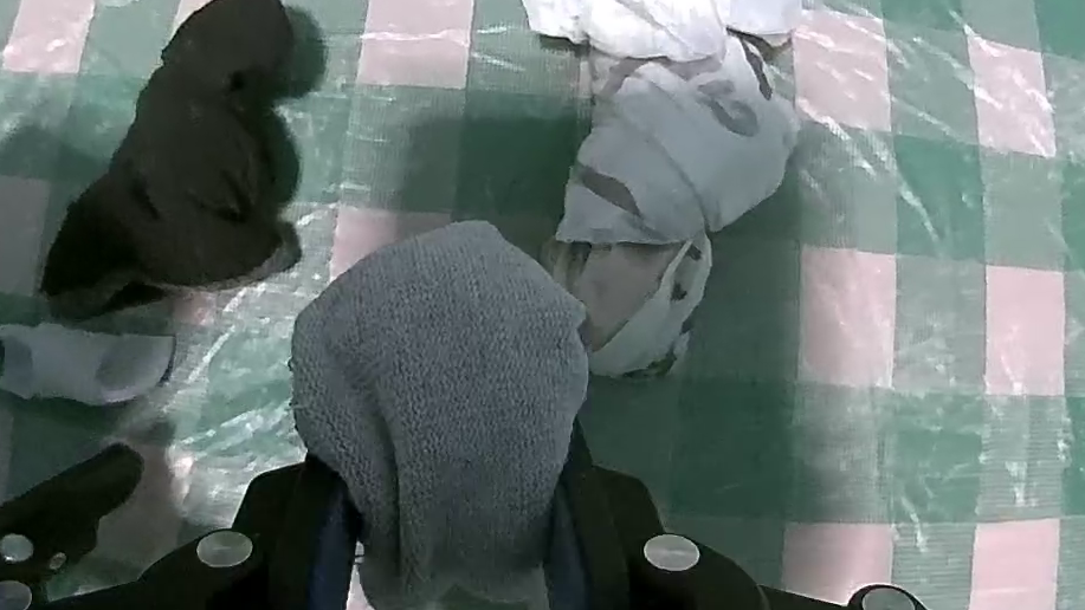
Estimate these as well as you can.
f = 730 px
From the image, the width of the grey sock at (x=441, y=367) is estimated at 40 mm.
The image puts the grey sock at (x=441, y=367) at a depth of 99 mm.
